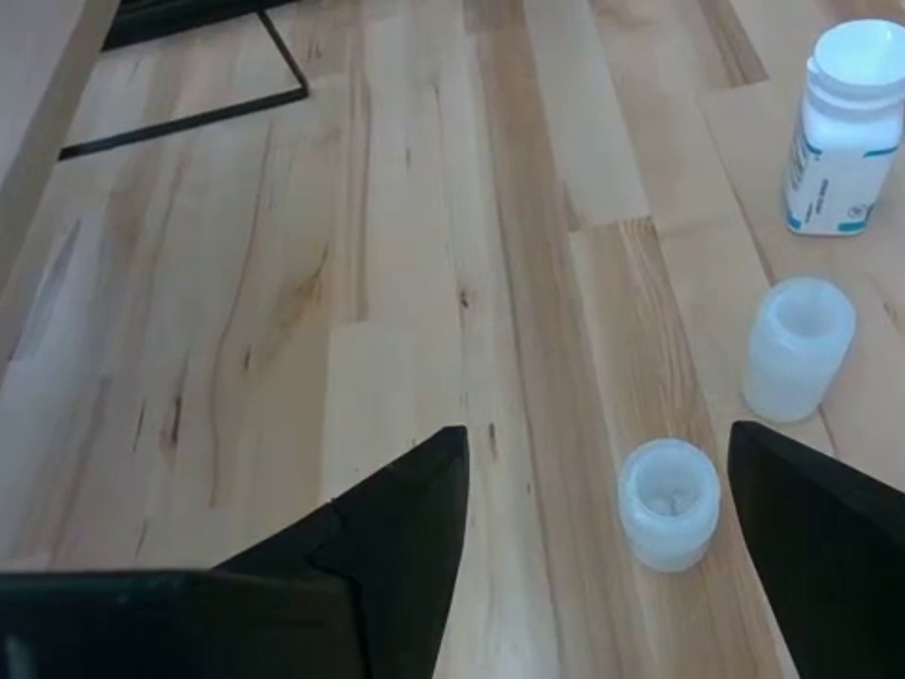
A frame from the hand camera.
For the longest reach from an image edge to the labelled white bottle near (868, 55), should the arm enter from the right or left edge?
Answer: left
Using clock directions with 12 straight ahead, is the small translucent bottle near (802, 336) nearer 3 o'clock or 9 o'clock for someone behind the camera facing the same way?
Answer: 3 o'clock
